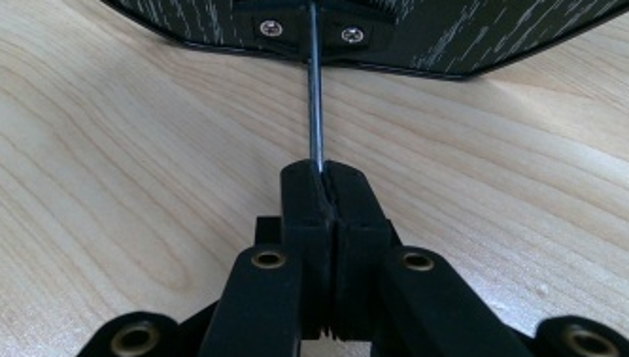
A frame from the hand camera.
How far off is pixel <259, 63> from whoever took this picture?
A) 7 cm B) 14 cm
B
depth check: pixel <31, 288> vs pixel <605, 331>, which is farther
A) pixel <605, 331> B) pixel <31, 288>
B
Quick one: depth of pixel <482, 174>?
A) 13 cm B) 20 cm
A
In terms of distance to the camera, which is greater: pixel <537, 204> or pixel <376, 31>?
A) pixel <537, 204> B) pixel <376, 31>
A
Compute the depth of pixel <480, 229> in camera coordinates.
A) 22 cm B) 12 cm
B
